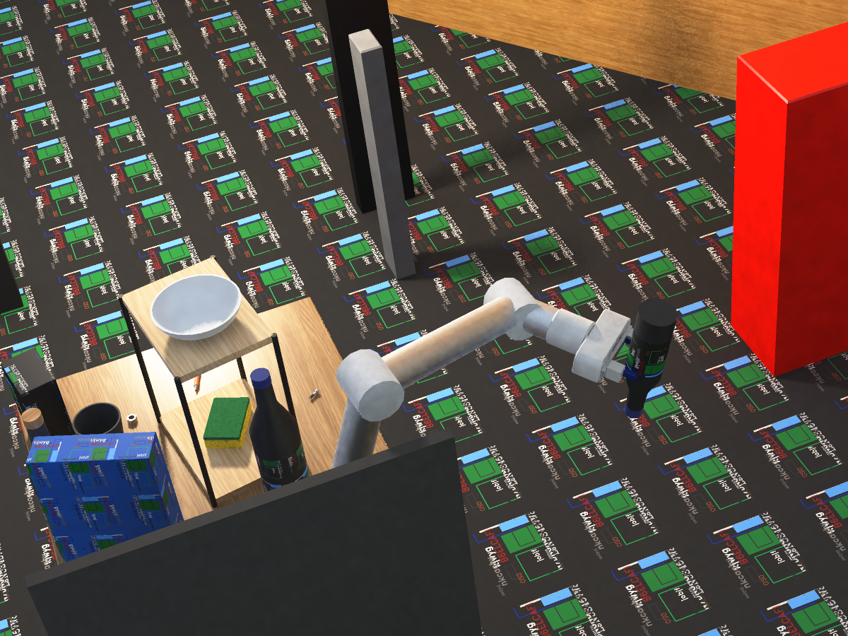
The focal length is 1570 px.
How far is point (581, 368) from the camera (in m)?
2.461
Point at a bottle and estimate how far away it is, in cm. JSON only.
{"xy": [275, 437], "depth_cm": 243.1}
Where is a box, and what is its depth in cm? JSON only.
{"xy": [37, 391], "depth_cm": 262.0}
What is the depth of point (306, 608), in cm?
224.7
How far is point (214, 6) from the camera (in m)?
5.600
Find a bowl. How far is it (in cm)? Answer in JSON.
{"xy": [196, 307], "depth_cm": 253.2}
